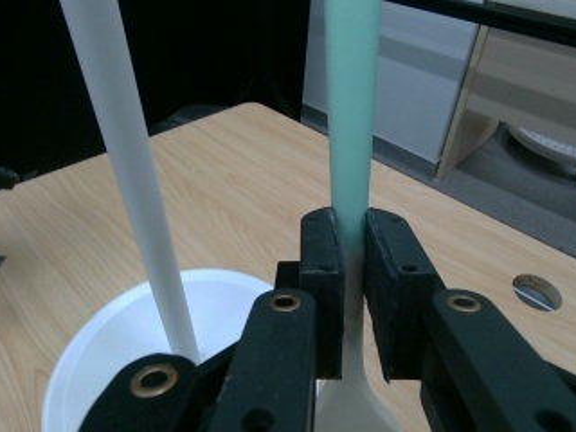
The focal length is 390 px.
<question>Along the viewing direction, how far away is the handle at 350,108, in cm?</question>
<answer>That's 8.3 centimeters.</answer>
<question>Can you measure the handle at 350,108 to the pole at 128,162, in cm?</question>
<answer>Roughly 12.9 centimeters.</answer>
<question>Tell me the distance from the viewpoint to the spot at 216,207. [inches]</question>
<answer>Depth: 19.4 inches.</answer>
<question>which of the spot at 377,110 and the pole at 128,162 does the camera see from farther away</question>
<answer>The spot at 377,110, it's more distant.</answer>
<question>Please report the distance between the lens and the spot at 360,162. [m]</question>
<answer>Estimated at 0.089 meters.</answer>
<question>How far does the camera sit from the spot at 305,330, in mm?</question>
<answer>Its depth is about 63 millimeters.</answer>
